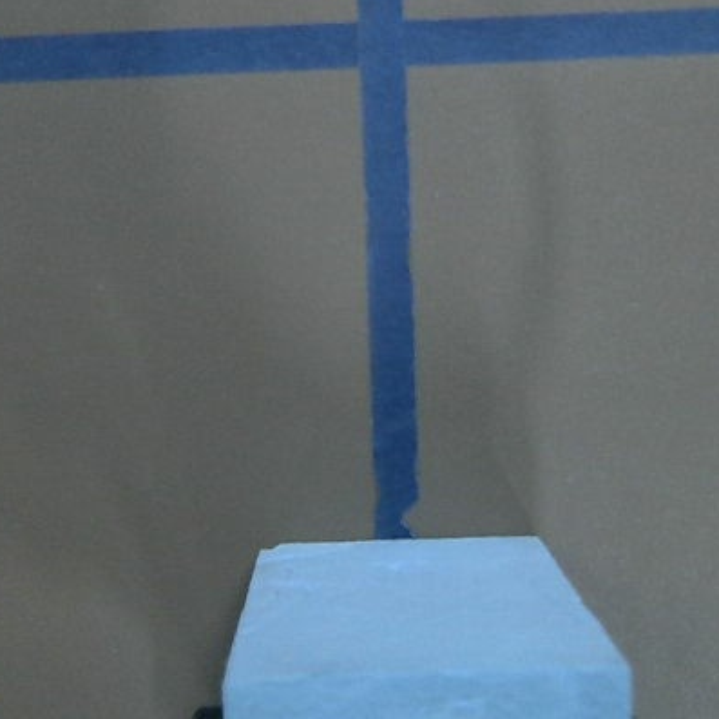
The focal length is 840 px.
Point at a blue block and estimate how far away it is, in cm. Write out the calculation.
Pixel: (453, 627)
Edges: (238, 628), (602, 628)
Apparent size = 602 - 238 = 364 px
True size ≈ 5.8 cm
Depth = focal length × true size / apparent size = 840 × 5.8 / 364 = 13.4 cm
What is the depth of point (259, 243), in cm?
18.2
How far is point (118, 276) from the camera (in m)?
0.182
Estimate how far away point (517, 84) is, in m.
0.182
